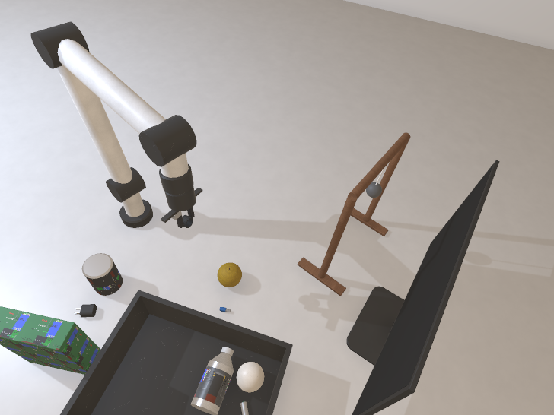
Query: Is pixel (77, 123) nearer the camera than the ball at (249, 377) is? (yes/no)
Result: no
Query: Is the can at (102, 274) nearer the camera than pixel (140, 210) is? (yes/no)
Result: yes
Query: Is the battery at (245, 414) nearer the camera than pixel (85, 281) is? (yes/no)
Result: yes
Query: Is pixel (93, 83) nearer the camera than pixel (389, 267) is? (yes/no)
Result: yes
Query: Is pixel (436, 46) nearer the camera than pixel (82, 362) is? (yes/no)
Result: no
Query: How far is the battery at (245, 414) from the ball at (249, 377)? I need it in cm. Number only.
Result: 8.5
